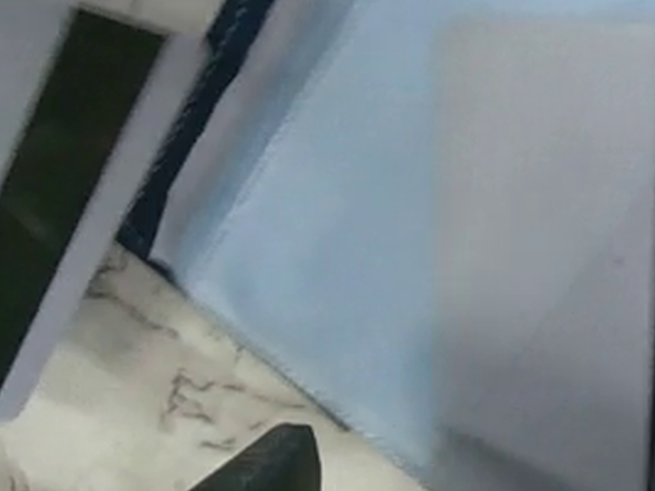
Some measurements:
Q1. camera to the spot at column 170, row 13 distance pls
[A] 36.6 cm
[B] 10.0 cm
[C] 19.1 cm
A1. C

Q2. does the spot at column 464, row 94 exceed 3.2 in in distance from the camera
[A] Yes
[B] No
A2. A

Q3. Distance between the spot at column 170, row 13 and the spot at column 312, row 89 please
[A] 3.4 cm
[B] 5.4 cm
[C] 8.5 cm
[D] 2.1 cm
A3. A

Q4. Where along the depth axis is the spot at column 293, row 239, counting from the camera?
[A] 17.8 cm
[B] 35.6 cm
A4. A

